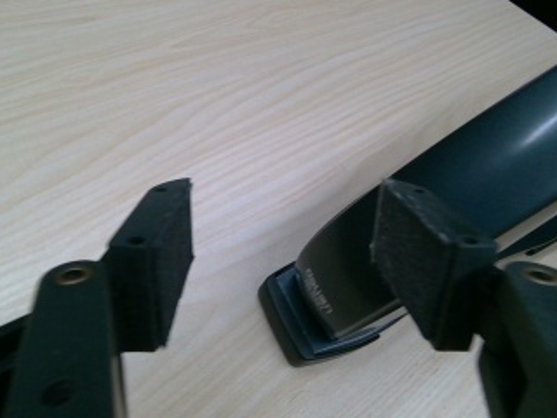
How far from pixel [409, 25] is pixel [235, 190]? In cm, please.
Looks like 28.6 centimeters.
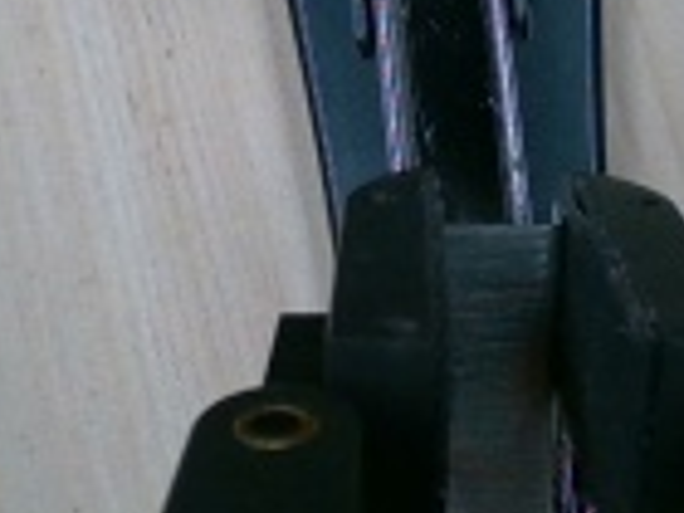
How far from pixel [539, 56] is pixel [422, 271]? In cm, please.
Looks like 7.7 centimeters.
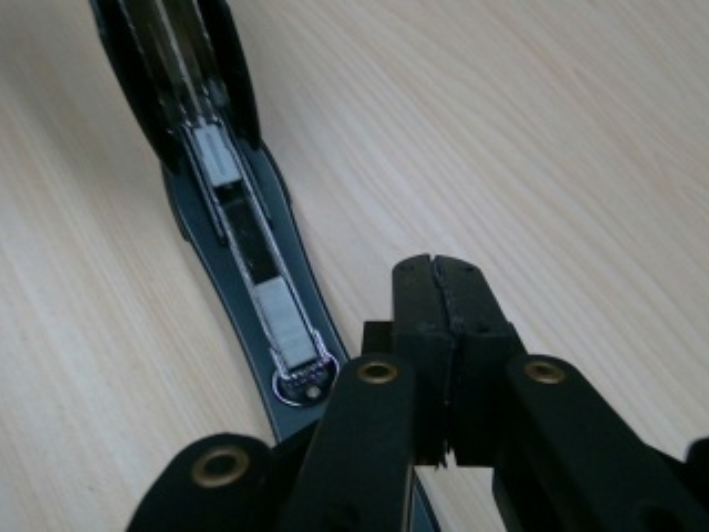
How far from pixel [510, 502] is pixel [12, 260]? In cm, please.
Looks like 23.9 centimeters.
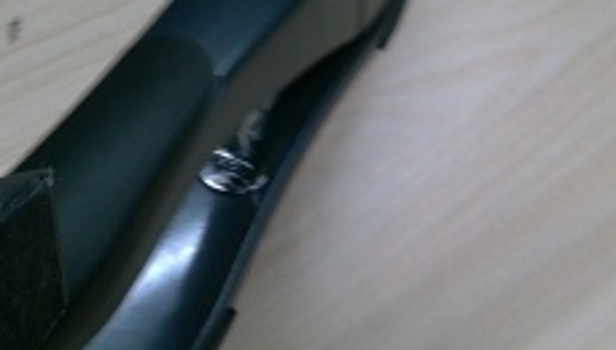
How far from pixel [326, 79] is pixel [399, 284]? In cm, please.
Looks like 8.4 centimeters.
